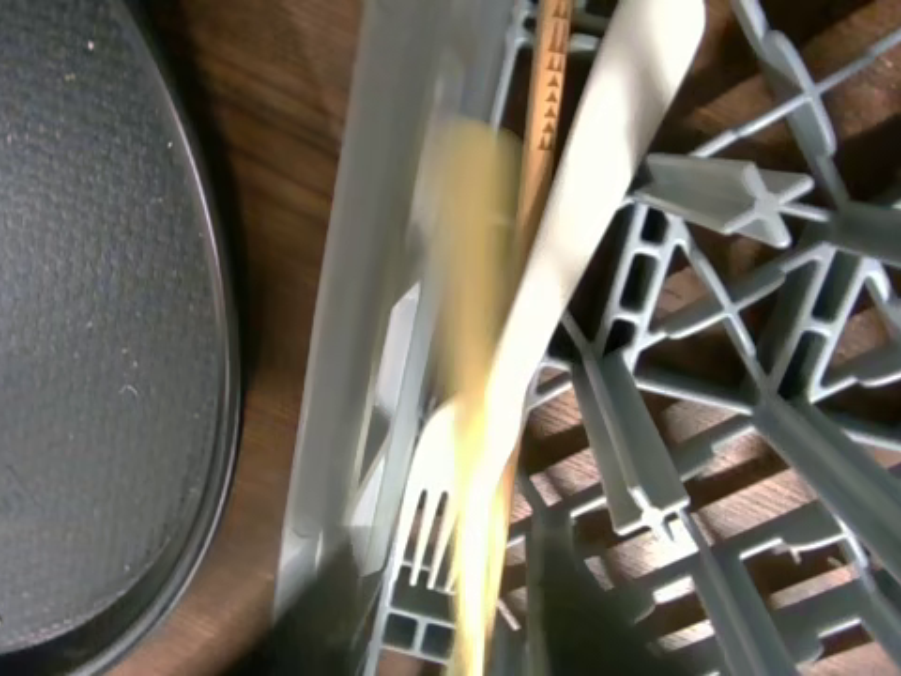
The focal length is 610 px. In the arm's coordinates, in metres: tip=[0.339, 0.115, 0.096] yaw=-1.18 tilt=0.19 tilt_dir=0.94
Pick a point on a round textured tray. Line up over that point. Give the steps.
Round textured tray: pixel (47, 406)
Spot straight below the gripper: (482, 367)
Gap right in the picture ≈ -0.154 m
Gap up in the picture ≈ -0.023 m
Picture right, in the arm's axes = (cos(yaw), sin(yaw)) = (cos(-1.18), sin(-1.18)) = (0.381, -0.925)
Picture up, in the arm's axes = (-sin(yaw), cos(yaw)) = (0.925, 0.381)
Move = gap right × picture right + gap up × picture up = -0.154 × (0.381, -0.925) + (-0.023) × (0.925, 0.381) = (-0.080, 0.134) m
New position = tip + move = (0.339, 0.115) + (-0.080, 0.134) = (0.259, 0.249) m
Distance to move = √((-0.080)² + 0.134²) = 0.156 m
Lined up already (within 0.02 m)? 0.156 ≥ 0.02, so no
